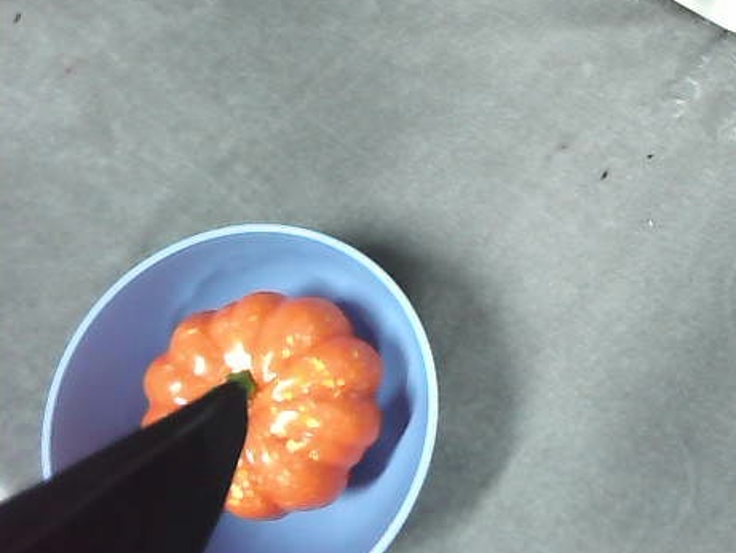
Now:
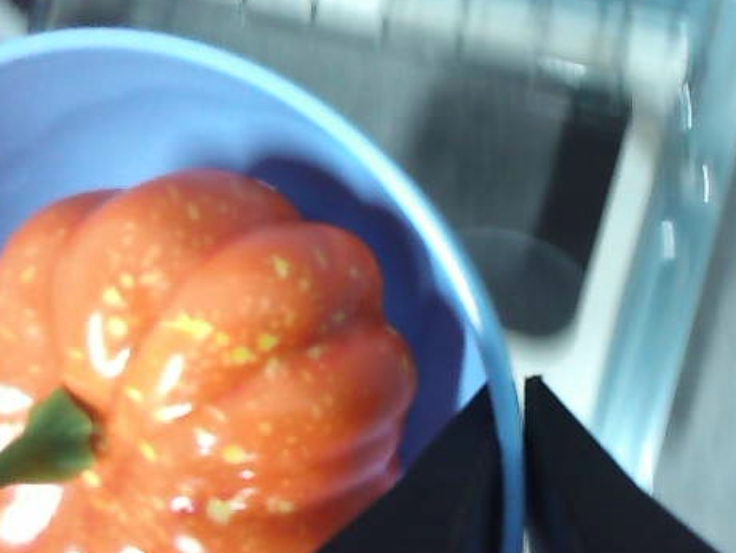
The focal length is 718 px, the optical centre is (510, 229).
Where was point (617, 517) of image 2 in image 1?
on the gripper
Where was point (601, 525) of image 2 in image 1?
on the gripper
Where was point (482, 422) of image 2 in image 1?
on the gripper
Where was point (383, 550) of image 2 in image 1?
on the gripper
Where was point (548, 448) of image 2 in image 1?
on the gripper
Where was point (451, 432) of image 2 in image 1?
on the gripper
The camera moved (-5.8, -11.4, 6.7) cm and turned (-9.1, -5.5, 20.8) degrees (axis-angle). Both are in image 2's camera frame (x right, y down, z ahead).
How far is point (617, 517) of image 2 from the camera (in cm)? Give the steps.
In image 1: it moves with the camera, so can't triangulate
Estimated depth ~ 7.9 cm
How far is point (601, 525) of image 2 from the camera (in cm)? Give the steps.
In image 1: it moves with the camera, so can't triangulate
Estimated depth ~ 7.7 cm
